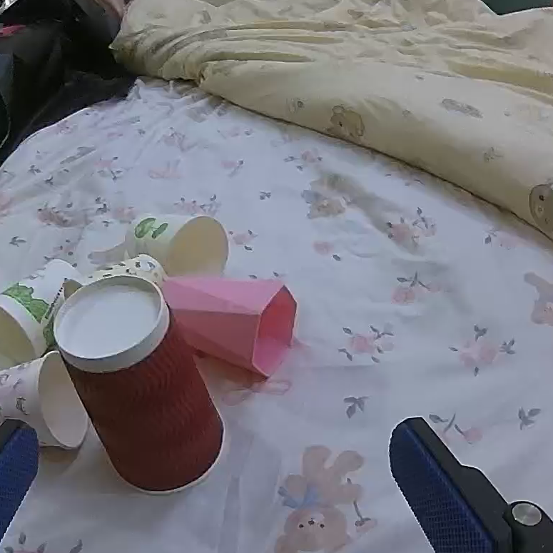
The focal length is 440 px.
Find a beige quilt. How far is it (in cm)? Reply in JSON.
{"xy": [546, 112], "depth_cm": 43.2}
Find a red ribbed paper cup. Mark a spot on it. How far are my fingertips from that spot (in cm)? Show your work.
Where the fingertips would meet: pixel (216, 420), depth ≈ 12.9 cm
Red ribbed paper cup: pixel (125, 354), depth ≈ 20.0 cm
Ahead = object depth − fingertip depth = 20.0 − 12.9 = 7.1 cm
Right of the fingertips ≈ -4.1 cm
Down from the fingertips ≈ -1.1 cm
Straight-line distance = √(ahead² + right² + down²) = √(7.1² + (-4.1)² + (-1.1)²) = 8.3 cm
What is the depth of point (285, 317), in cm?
33.5
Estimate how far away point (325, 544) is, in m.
0.22
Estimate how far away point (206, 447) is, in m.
0.27
